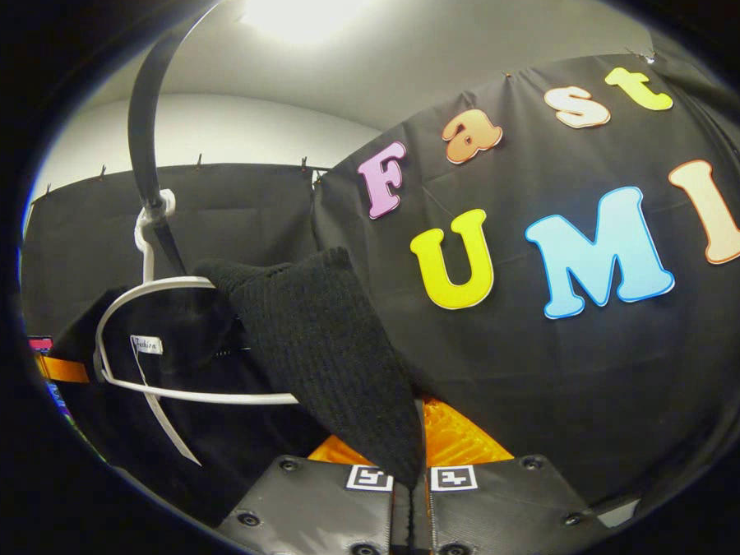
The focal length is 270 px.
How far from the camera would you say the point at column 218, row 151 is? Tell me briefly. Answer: It's roughly 1873 millimeters from the lens.
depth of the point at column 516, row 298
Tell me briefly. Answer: That's 603 millimeters.
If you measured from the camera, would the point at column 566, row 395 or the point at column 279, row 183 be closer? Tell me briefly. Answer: The point at column 566, row 395 is closer to the camera.
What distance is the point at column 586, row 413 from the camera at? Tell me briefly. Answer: It's about 403 millimeters away.
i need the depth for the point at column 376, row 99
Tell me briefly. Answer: It's 2228 millimeters away.
